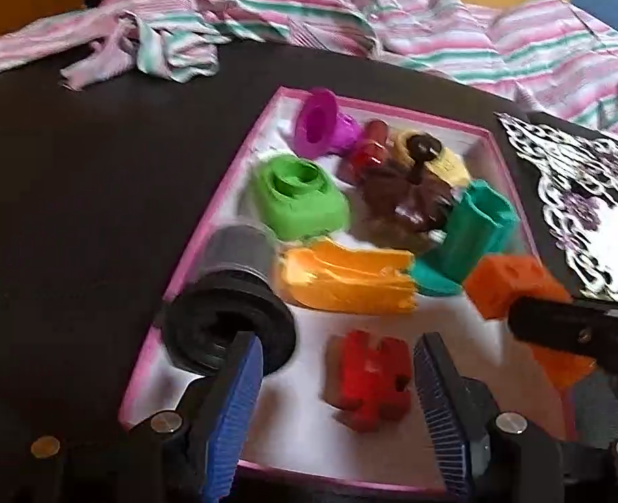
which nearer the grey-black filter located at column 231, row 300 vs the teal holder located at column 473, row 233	The grey-black filter.
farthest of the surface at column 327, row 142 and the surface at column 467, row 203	The surface at column 327, row 142.
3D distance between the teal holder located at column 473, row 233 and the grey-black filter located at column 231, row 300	131 millimeters.
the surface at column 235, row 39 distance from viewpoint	490 millimeters.
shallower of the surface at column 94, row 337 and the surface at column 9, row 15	The surface at column 94, row 337.
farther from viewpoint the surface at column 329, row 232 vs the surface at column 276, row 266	The surface at column 329, row 232.
